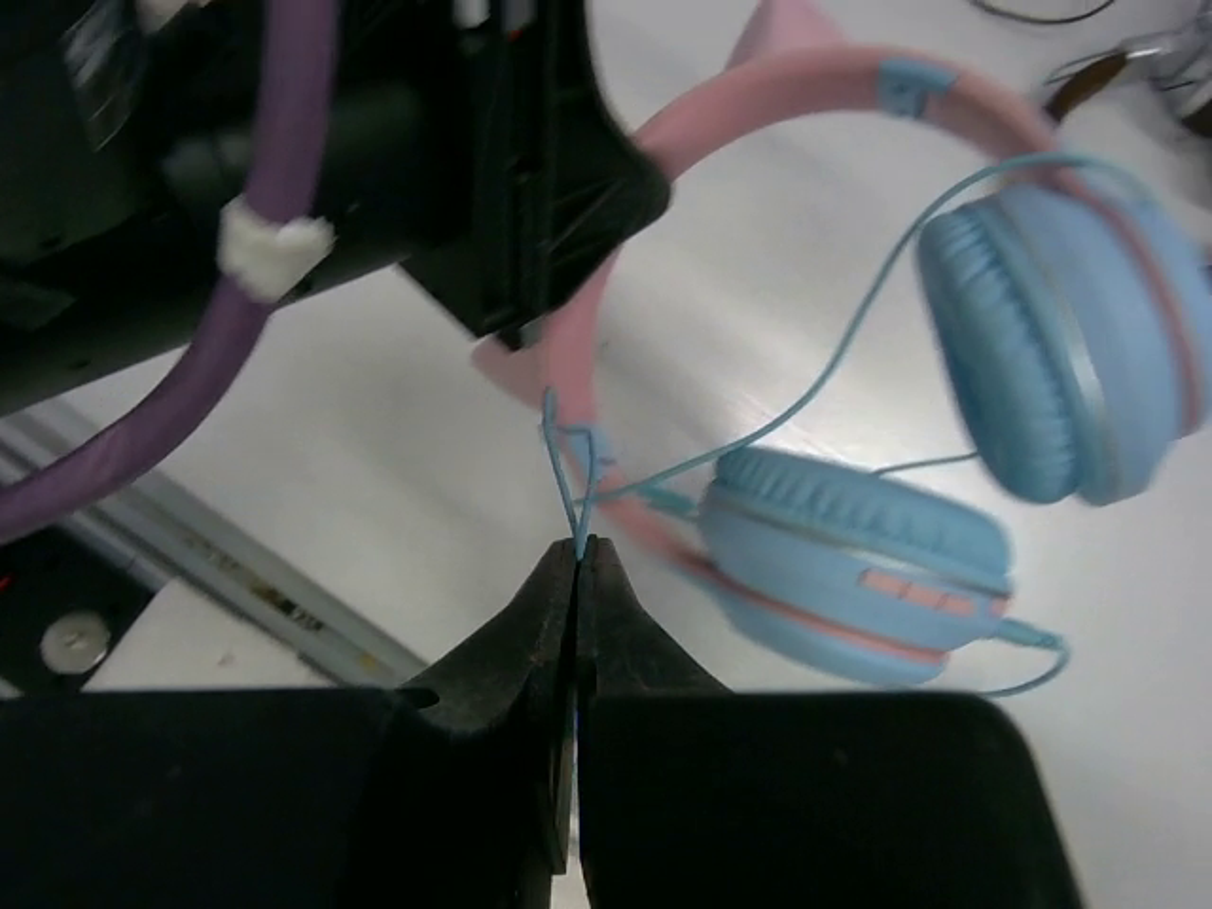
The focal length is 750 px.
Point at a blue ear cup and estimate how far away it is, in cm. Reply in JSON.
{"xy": [1057, 355], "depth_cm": 17.4}
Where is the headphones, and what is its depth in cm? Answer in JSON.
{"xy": [1067, 292], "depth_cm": 17.4}
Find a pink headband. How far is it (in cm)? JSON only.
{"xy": [777, 84], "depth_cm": 23.3}
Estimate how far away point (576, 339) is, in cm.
25.6
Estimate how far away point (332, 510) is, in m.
0.387
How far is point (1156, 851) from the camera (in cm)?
37.8
